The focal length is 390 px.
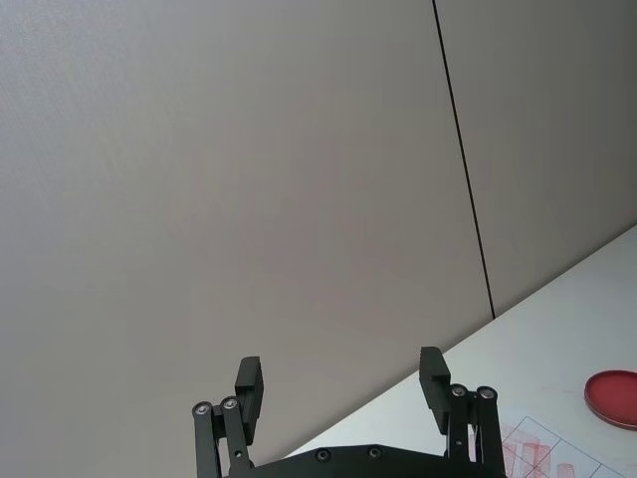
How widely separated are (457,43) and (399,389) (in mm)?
424

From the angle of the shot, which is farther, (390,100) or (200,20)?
(390,100)

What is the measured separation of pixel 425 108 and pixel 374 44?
96 millimetres

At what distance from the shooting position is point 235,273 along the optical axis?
0.391 m

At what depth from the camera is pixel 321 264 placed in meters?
0.433

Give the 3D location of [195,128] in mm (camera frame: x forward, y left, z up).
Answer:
(354, 110, 101)

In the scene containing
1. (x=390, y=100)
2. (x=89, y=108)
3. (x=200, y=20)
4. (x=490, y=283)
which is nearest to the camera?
(x=89, y=108)

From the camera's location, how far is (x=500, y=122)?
52.2 cm

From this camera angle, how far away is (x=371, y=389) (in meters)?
0.489

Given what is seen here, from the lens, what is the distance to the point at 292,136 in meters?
0.395

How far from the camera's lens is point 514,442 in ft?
1.094

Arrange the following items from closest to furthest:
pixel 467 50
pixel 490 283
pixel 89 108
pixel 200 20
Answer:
pixel 89 108 → pixel 200 20 → pixel 467 50 → pixel 490 283

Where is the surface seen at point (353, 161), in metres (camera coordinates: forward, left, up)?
(0.431, -0.040, 0.087)

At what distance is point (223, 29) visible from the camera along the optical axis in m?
0.352

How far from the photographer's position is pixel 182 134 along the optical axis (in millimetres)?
350

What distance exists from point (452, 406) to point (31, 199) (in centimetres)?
33.5

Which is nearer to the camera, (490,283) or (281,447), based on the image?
(281,447)

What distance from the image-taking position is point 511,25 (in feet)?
1.660

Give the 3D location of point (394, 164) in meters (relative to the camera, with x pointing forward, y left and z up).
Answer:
(0.455, -0.089, 0.088)

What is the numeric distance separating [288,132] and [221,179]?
3.24 inches

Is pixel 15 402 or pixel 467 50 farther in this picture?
pixel 467 50

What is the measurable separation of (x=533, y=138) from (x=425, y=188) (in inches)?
8.28

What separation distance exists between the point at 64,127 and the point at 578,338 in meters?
0.545
